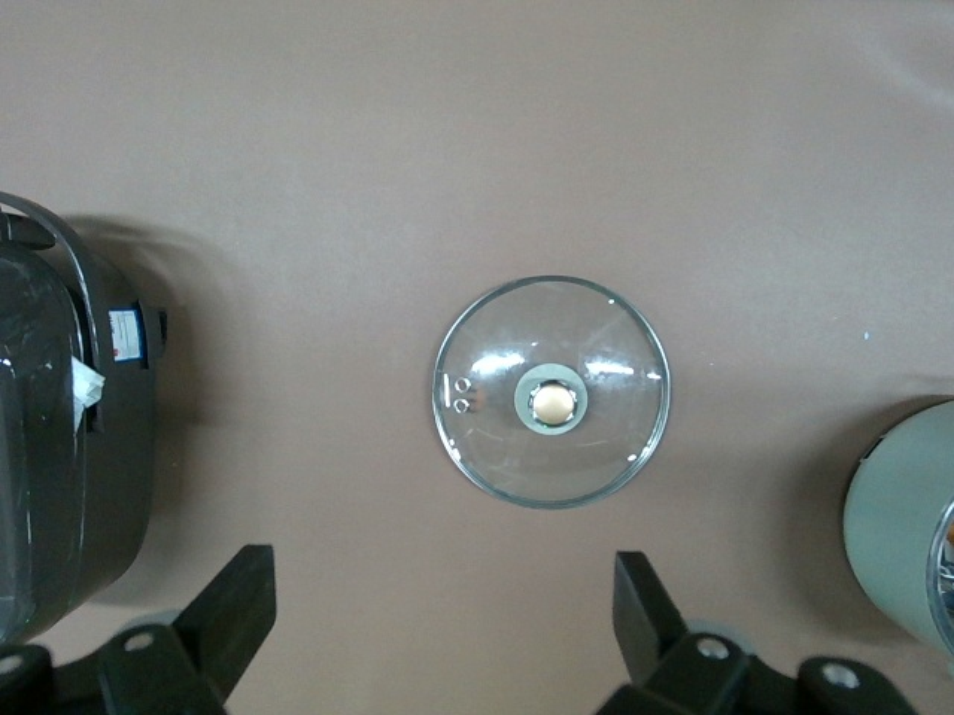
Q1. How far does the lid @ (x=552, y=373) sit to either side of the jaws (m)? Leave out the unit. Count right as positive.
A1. 0.078

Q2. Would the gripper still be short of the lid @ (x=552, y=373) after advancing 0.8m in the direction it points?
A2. No

